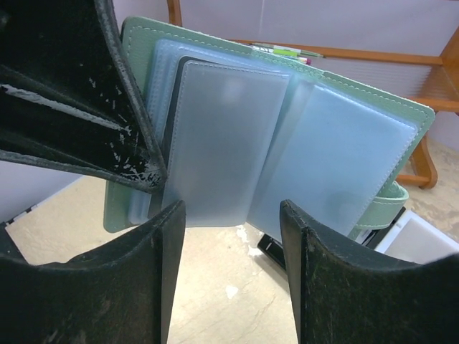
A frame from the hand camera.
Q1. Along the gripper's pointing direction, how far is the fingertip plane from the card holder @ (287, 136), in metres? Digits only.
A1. 0.026

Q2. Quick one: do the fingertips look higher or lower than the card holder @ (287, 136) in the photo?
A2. lower

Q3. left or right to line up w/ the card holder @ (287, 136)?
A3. right

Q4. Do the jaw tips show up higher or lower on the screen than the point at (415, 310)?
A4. higher

